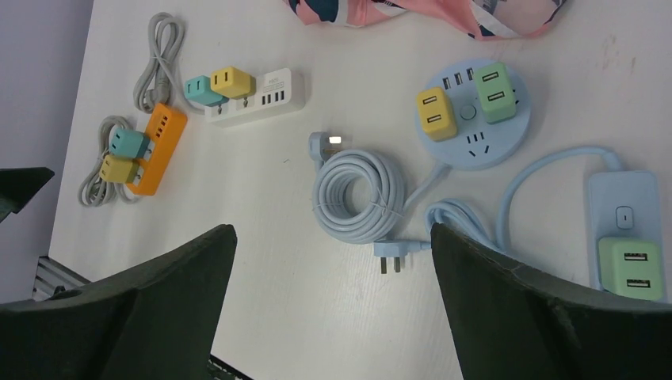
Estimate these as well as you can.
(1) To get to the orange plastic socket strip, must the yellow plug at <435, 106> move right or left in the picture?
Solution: left
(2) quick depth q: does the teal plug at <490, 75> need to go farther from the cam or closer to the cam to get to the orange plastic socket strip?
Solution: farther
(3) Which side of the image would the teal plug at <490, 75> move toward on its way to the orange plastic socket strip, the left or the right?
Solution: left
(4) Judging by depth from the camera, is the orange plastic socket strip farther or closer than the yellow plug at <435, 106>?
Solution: farther
